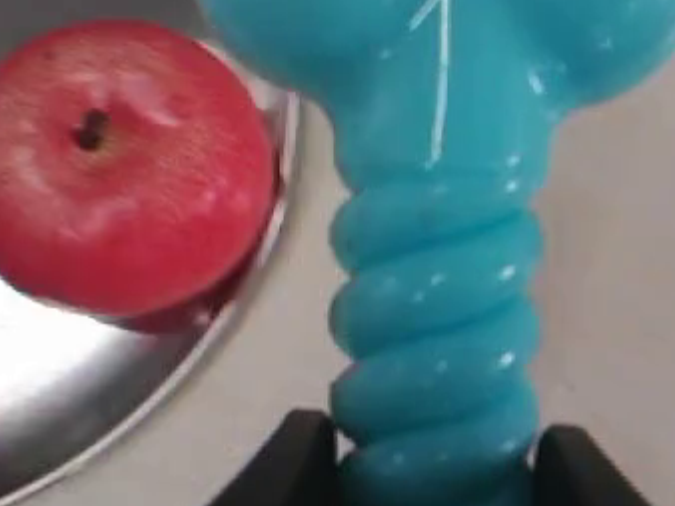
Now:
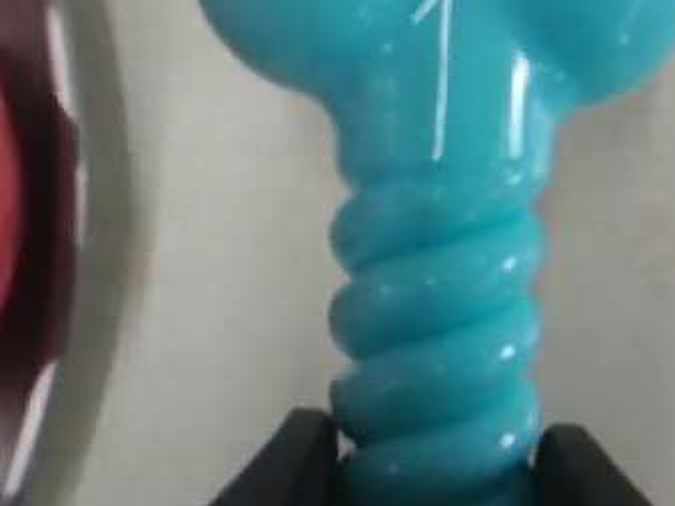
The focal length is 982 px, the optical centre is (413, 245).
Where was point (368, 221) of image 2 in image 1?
moved
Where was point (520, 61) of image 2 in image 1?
moved
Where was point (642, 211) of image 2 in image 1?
[535, 275]
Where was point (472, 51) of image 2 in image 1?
moved
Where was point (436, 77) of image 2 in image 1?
moved
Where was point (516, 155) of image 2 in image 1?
moved
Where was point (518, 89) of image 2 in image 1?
moved
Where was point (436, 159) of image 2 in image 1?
moved
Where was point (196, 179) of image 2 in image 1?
[319, 205]
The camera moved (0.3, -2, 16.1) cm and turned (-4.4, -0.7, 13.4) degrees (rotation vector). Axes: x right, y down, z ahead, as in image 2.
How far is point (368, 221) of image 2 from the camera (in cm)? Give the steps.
Match in image 1: it moved, so can't triangulate
Depth ≈ 10.7 cm
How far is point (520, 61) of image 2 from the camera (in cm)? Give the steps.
Match in image 1: it moved, so can't triangulate
Depth ≈ 10.8 cm
